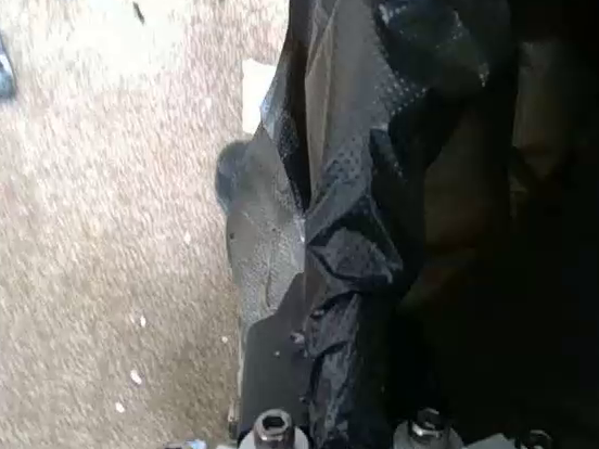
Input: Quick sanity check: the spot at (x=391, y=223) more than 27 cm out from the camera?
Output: No
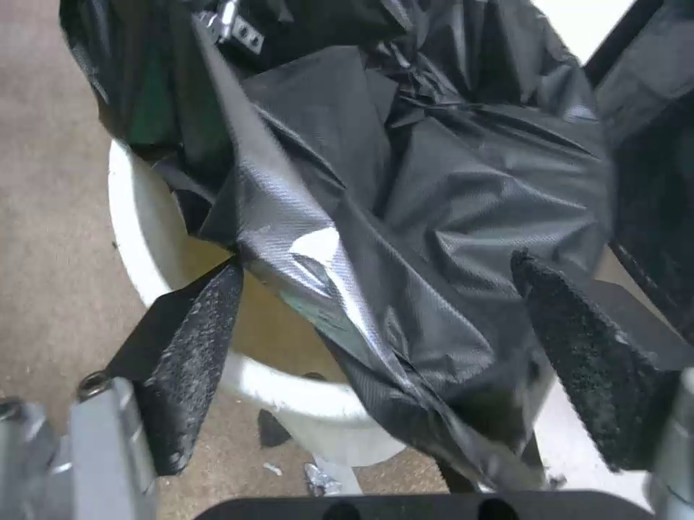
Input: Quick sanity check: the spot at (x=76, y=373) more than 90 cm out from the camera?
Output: No
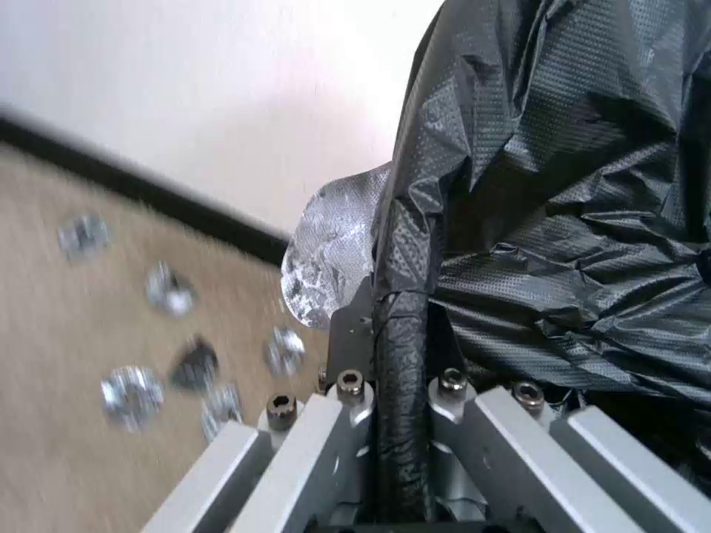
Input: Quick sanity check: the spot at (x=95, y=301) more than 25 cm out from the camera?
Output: Yes
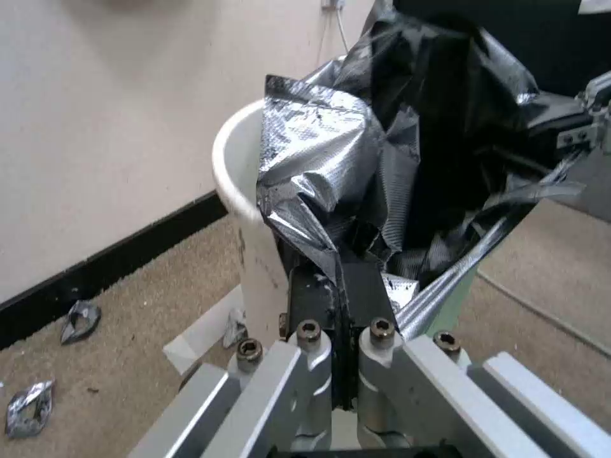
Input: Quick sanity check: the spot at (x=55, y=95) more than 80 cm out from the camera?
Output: No
